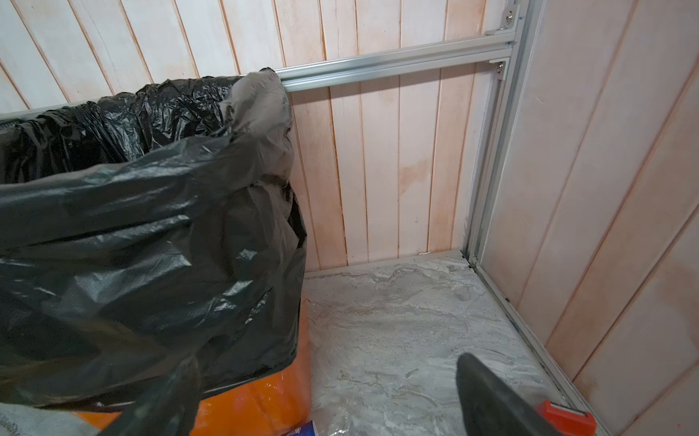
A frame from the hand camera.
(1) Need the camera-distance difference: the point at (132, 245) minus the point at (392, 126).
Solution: about -35.5 cm
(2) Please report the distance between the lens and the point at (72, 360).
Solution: about 17.9 cm
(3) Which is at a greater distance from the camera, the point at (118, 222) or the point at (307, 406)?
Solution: the point at (307, 406)
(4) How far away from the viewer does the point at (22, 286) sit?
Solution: about 14.1 cm
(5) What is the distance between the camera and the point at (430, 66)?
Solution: about 41.3 cm
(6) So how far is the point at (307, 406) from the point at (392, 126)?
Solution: about 44.0 cm
